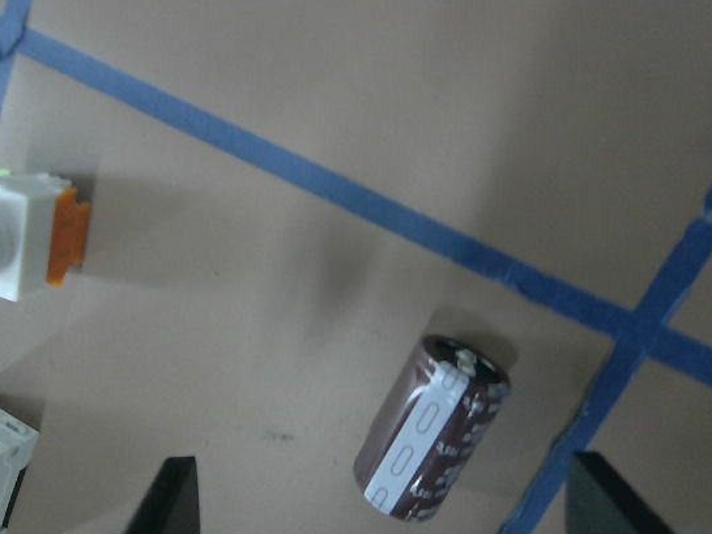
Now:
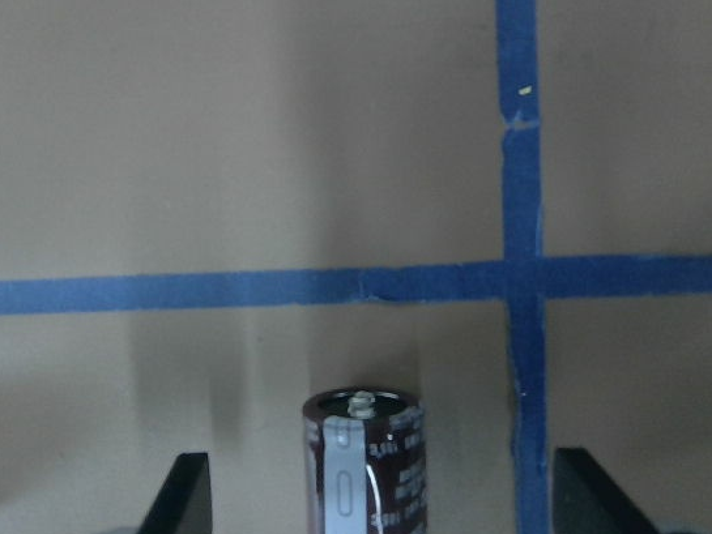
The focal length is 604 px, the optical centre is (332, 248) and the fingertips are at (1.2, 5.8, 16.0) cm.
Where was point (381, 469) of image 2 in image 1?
[464, 416]
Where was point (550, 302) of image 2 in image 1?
[650, 359]
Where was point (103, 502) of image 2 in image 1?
[227, 322]
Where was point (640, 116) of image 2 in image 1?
out of view
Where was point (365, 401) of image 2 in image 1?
[468, 359]
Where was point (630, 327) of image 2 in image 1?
[699, 410]
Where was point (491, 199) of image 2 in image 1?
[653, 262]
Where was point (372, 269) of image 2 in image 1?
[525, 265]
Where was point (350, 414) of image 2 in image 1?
[459, 366]
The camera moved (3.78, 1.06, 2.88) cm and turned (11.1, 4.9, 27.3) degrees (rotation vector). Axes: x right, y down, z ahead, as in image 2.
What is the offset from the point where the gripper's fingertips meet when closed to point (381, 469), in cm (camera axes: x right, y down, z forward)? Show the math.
In image 1: (464, 416)
Lens distortion: small
With the camera's turn undone = (464, 416) rotated by (-11.1, -4.9, -27.3) degrees = (512, 468)
Shift in x = 512 - 381 = 131 px
Pixels from centre = 512 - 332 = 180 px
Depth = (focal length * move right - pixels from centre * move ahead) / shift = (604 * 3.78 - 180 * 2.88) / 131 = (2283.12 - 518.4) / 131 = 1764.72 / 131 = 13.5 cm
Right of the camera = (x - centre x) * depth / focal length = (381 - 332) * 13.5 / 604 = 1.1 cm
Down from the camera = (y - centre y) * depth / focal length = (469 - 248) * 13.5 / 604 = 4.9 cm
Offset = (right, down, depth) - fingertips = (1.1, 4.9, 13.5) - (1.2, 5.8, 16.0) = (-0.1, -0.9, -2.5) cm
If I closed now, would that point be between the fingertips? maybe
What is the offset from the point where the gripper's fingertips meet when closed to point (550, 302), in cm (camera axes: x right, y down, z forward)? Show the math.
In image 1: (650, 359)
Lens distortion: small
With the camera's turn undone = (650, 359) rotated by (-11.1, -4.9, -27.3) degrees = (638, 325)
Shift in x = 638 - 550 = 88 px
Pixels from centre = 638 - 332 = 306 px
Depth = (focal length * move right - pixels from centre * move ahead) / shift = (604 * 3.78 - 306 * 2.88) / 88 = (2283.12 - 881.28) / 88 = 1401.84 / 88 = 15.9 cm
Right of the camera = (x - centre x) * depth / focal length = (550 - 332) * 15.9 / 604 = 5.7 cm
Down from the camera = (y - centre y) * depth / focal length = (302 - 248) * 15.9 / 604 = 1.4 cm
Offset = (right, down, depth) - fingertips = (5.7, 1.4, 15.9) - (1.2, 5.8, 16.0) = (4.5, -4.4, -0.1) cm
If I closed now, would that point be between the fingertips? no
